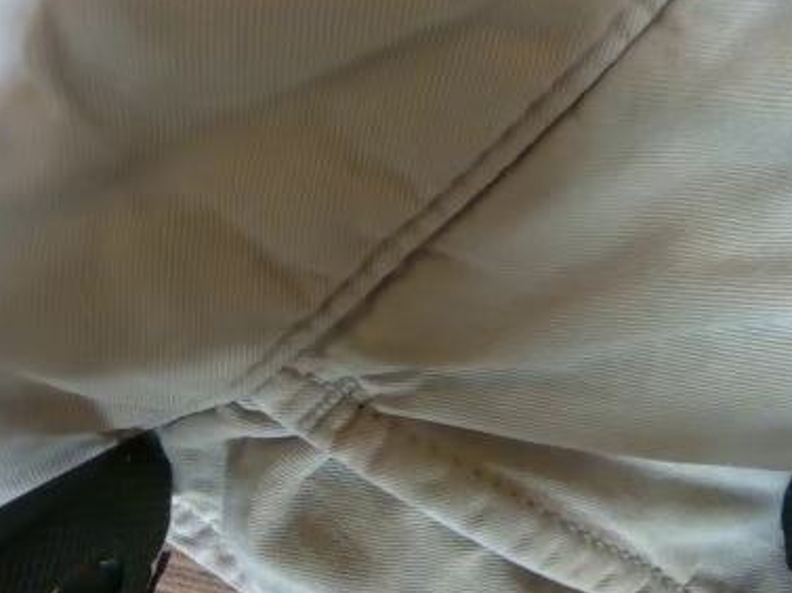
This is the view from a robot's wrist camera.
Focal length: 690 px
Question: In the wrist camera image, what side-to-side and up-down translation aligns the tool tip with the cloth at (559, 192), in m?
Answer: 0.01 right and 0.04 up

